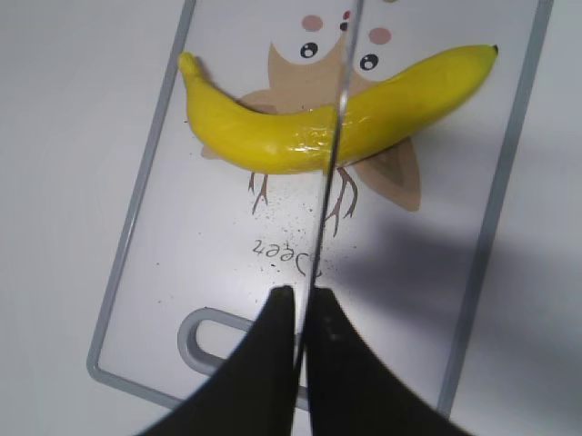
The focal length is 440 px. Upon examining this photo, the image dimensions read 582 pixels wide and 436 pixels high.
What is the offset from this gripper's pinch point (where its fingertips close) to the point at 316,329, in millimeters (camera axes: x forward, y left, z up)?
(-24, -3, 6)

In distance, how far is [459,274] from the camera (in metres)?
0.261

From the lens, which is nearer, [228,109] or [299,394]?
[299,394]

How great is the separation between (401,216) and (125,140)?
19.1 cm

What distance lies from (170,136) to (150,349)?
0.139m

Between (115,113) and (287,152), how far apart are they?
13.8cm

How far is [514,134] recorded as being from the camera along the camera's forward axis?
26.0cm

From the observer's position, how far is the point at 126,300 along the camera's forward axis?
0.295 m

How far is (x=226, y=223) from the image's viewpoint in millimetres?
286

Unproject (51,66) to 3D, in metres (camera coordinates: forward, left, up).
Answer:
(0.319, 0.172, 0.098)

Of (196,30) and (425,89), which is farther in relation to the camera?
(196,30)

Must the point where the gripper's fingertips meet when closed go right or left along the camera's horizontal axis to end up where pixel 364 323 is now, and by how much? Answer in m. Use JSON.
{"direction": "right", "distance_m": 0.040}

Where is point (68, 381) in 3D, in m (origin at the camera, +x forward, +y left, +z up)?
(0.308, 0.154, -0.121)

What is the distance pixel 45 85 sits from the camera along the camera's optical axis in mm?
319

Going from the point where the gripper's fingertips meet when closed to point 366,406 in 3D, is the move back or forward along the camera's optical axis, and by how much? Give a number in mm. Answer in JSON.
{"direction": "back", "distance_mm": 52}

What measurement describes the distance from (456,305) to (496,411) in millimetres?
65

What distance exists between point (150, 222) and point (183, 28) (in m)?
0.130

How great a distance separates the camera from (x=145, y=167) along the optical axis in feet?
0.972

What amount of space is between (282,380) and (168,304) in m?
0.230

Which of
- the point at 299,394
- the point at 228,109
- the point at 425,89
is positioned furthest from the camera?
the point at 228,109

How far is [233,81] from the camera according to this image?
0.289 metres

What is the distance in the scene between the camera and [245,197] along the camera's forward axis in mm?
284

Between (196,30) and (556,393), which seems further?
(196,30)

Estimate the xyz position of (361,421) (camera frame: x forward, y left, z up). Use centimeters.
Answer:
(6.4, -1.0, -3.1)

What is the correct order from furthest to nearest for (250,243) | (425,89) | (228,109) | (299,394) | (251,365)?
(250,243), (228,109), (425,89), (299,394), (251,365)

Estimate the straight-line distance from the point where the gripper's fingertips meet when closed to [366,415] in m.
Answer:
0.055

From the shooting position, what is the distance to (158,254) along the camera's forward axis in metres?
0.293
